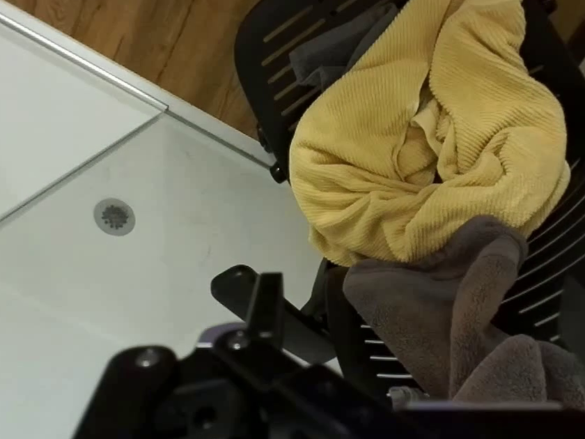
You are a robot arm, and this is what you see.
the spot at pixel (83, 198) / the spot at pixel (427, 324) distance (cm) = 56.2
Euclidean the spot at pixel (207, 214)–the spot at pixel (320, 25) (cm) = 73.6
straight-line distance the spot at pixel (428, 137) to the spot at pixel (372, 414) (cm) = 69.3
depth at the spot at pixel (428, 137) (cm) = 73.4
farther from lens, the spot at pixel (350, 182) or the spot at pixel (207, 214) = spot at pixel (207, 214)
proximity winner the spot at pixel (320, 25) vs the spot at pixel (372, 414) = spot at pixel (372, 414)
